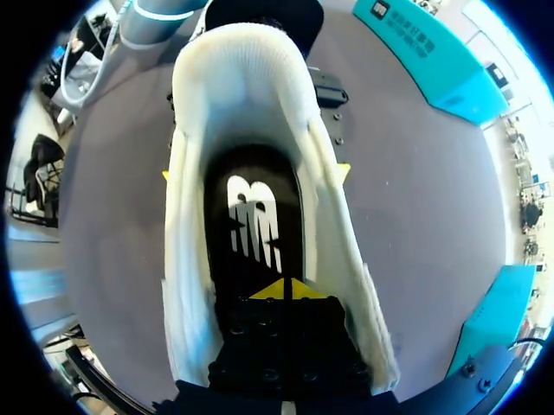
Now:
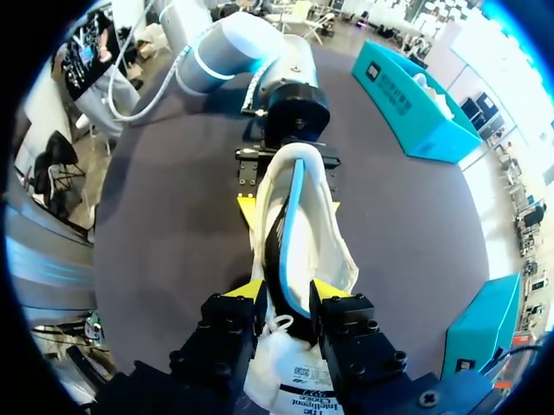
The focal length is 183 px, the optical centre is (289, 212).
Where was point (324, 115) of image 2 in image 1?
[312, 10]
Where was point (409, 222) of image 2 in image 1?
[440, 194]
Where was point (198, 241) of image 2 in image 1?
[143, 239]
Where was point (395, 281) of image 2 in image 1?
[419, 277]
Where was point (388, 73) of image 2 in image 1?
[400, 9]
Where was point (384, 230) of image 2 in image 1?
[411, 205]
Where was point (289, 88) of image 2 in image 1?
out of view
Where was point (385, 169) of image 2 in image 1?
[407, 118]
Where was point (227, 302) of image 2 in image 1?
on the gripper
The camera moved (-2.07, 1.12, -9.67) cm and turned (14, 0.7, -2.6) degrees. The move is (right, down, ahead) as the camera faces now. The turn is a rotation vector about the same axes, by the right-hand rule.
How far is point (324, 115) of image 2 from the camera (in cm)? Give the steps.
In image 1: (312, 10)
Lens distortion: too large to triangulate
Estimated depth: about 17.1 cm
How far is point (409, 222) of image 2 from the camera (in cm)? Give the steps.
In image 1: (440, 194)
Lens distortion: too large to triangulate
Estimated depth: about 27.9 cm
